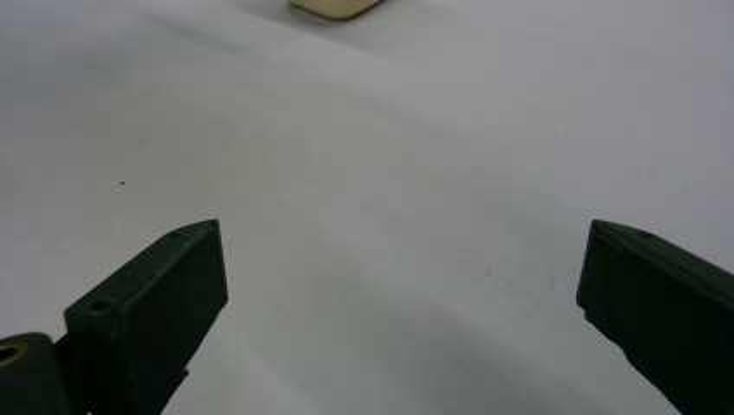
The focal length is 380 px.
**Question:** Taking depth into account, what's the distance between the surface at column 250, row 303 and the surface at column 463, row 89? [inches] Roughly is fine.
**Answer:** 7 inches

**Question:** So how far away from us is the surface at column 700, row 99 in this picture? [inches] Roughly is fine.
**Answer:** 8 inches

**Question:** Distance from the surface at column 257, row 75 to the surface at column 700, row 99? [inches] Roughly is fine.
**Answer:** 10 inches

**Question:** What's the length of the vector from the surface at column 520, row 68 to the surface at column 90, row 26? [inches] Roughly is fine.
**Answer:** 14 inches

